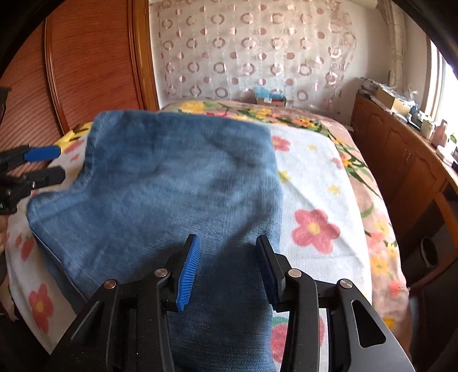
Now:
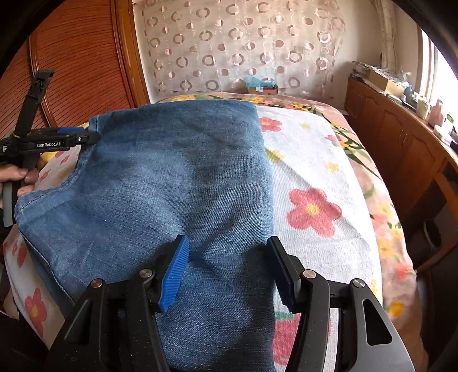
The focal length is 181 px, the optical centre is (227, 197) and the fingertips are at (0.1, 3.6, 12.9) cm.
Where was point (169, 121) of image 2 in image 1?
[191, 134]
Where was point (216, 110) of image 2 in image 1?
[236, 130]
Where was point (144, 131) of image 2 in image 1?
[162, 138]
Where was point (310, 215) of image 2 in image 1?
[312, 233]
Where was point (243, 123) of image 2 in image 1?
[260, 145]
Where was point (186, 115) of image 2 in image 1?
[208, 131]
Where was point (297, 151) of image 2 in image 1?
[304, 173]
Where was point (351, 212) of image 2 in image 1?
[348, 232]
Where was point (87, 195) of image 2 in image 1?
[103, 199]
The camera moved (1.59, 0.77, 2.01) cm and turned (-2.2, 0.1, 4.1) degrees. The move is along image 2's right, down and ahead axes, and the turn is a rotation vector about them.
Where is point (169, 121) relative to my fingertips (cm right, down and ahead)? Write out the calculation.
Same point in image 1: (191, 134)
Lens distortion: too large to triangulate
Depth by eye ~ 20.7 cm
Right of the camera ~ -7.3 cm
Down from the camera ~ -9.7 cm
From the fingertips = (right, down, depth) - fingertips = (-7.3, -9.7, 20.7) - (0.1, 3.6, 12.9) = (-7.4, -13.3, 7.8) cm
Is that point where the fingertips would close? no
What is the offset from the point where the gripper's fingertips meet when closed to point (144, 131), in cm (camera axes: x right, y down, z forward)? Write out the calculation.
Same point in image 1: (162, 138)
Lens distortion: too large to triangulate
Depth by eye ~ 20.5 cm
Right of the camera ~ -10.7 cm
Down from the camera ~ -8.6 cm
From the fingertips = (right, down, depth) - fingertips = (-10.7, -8.6, 20.5) - (0.1, 3.6, 12.9) = (-10.8, -12.2, 7.6) cm
Is that point where the fingertips would close? no
